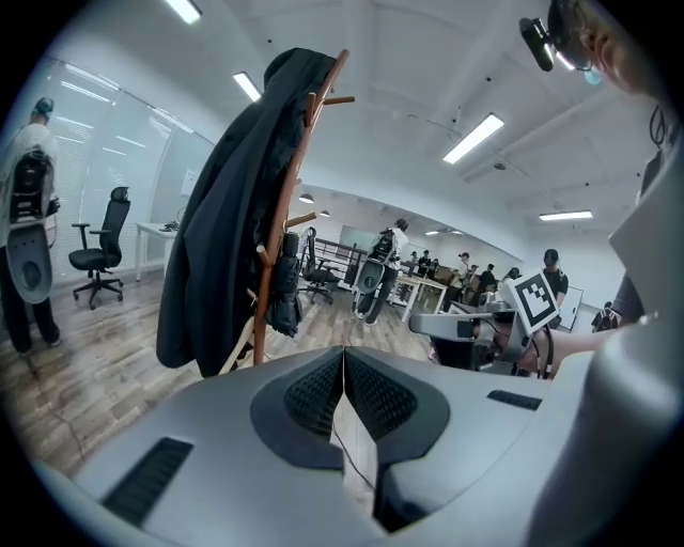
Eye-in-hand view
the stand located at (281,231) camera depth: 39 cm
the surface at (360,383) camera depth: 8 cm
the surface at (490,230) camera depth: 327 cm
the surface at (455,154) camera depth: 187 cm
the surface at (348,144) camera depth: 305 cm
